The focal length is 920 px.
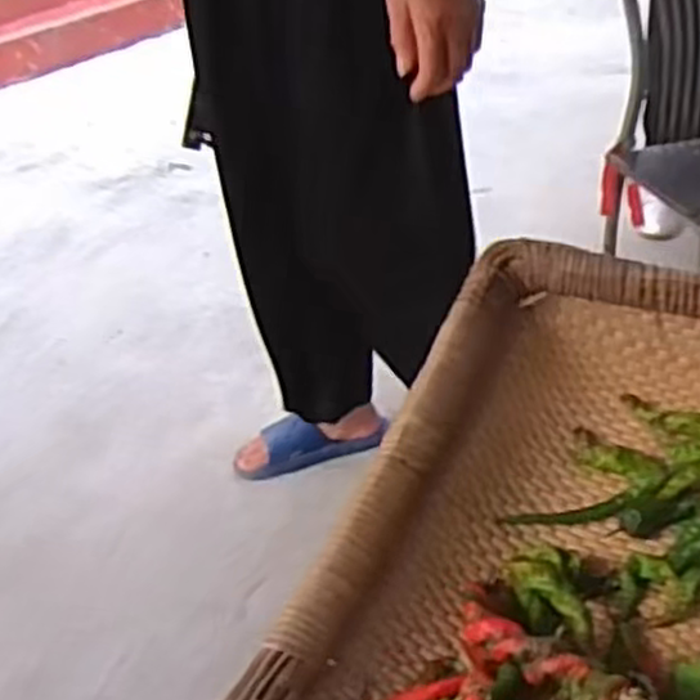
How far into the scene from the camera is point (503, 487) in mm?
711

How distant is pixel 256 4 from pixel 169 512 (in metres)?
0.827

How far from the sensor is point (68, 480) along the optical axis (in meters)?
1.613

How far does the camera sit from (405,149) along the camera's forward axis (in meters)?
1.096

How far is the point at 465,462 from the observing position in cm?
70.0

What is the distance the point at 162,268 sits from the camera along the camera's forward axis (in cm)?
234.6

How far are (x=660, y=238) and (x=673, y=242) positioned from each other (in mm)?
37

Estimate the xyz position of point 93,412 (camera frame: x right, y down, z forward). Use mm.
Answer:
(-487, 120, 1779)

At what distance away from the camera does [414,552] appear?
64.9 cm

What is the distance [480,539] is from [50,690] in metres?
0.785

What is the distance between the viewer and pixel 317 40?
106.6 cm

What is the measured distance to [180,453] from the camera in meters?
1.667

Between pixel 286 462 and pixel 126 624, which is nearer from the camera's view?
pixel 126 624

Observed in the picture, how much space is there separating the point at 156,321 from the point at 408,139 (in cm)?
112.6

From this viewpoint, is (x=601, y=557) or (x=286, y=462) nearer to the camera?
(x=601, y=557)

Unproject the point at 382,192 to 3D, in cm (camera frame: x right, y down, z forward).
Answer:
(4.0, -18.9, 112.0)

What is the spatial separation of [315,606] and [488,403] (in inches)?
9.02

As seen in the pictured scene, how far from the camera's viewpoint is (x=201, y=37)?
1.135 meters

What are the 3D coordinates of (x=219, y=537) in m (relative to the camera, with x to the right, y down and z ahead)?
(-0.206, 0.297, 1.459)

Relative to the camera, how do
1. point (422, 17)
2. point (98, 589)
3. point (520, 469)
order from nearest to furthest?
1. point (520, 469)
2. point (422, 17)
3. point (98, 589)

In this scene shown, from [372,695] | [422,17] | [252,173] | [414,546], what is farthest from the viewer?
[252,173]

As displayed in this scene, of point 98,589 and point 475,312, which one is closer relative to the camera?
point 475,312

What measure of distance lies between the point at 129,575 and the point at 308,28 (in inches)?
32.94
